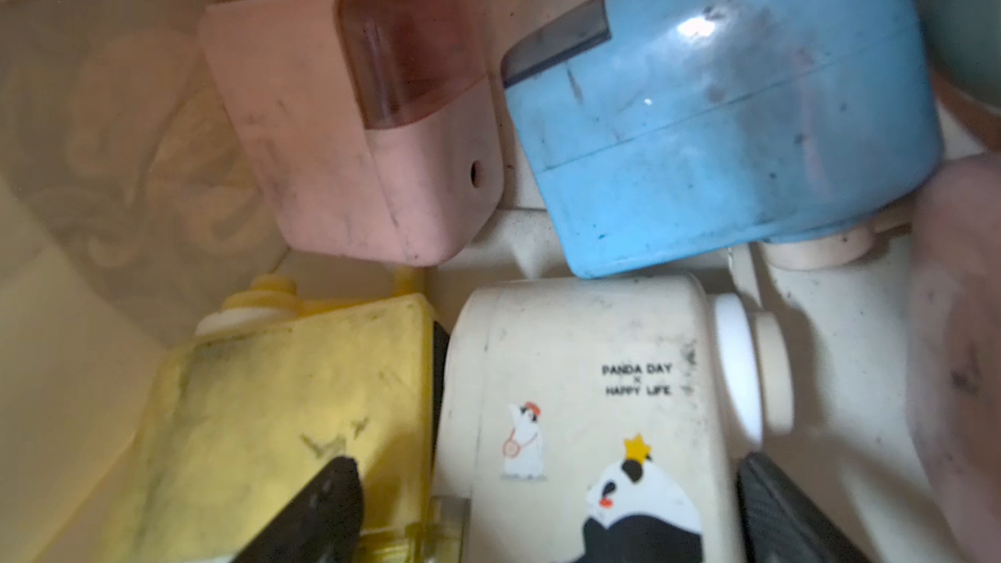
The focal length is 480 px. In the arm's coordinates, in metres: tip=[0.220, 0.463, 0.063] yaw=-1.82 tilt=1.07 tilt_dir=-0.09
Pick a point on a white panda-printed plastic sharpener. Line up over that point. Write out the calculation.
White panda-printed plastic sharpener: at (591, 384)
Where the gripper would land: (554, 483)
Gap right in the picture ≈ 0.008 m
Gap up in the picture ≈ 0.017 m
Picture right, in the arm's axes = (cos(yaw), sin(yaw)) = (cos(-1.82), sin(-1.82)) = (-0.247, -0.969)
Picture up, in the arm's axes = (-sin(yaw), cos(yaw)) = (0.969, -0.247)
Move = gap right × picture right + gap up × picture up = 0.008 × (-0.247, -0.969) + 0.017 × (0.969, -0.247) = (0.014, -0.012) m
New position = tip + move = (0.220, 0.463) + (0.014, -0.012) = (0.234, 0.451) m
Distance to move = √(0.014² + (-0.012)²) = 0.018 m
Already lined up (within 0.02 m)? 0.018 < 0.02, so yes
